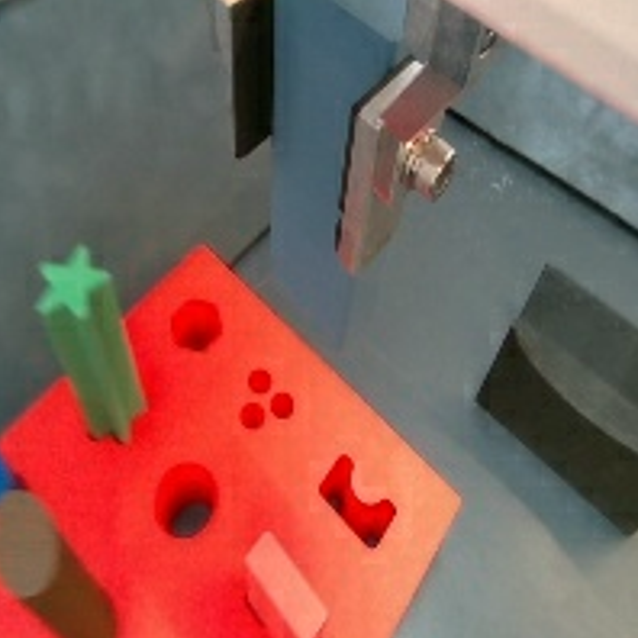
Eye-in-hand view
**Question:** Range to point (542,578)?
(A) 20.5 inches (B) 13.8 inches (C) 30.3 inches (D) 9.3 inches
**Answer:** (B)

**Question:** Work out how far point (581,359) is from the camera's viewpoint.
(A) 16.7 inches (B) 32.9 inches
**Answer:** (A)

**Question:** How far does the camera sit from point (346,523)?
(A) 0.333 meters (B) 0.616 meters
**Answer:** (A)

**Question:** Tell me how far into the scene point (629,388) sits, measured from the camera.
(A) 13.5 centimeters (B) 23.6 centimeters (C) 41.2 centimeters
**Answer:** (C)

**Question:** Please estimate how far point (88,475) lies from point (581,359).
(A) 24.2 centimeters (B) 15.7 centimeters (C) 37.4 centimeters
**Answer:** (C)

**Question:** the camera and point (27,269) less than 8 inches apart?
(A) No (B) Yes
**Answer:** (A)

